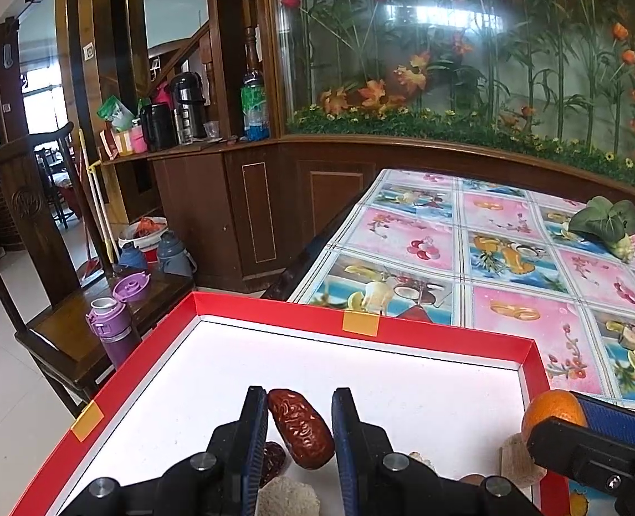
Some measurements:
Camera distance of the red box tray at column 413, row 330? Tell me briefly. That's 22.0 cm.
Answer this for the image: the colourful fruit-print cloth at column 552, row 277 closer to the camera than the wooden chair at column 26, row 221? Answer yes or no. yes
Point column 339, row 403 and the red box tray at column 413, row 330: distance? Tell me briefly. I get 13.0 cm.
How far away from the viewer does point column 448, row 155 sit? Tell me briefly. Roughly 120.9 cm.
The purple bottle at column 112, row 330 vs point column 198, row 270: is the first one nearer the camera? Answer yes or no. yes
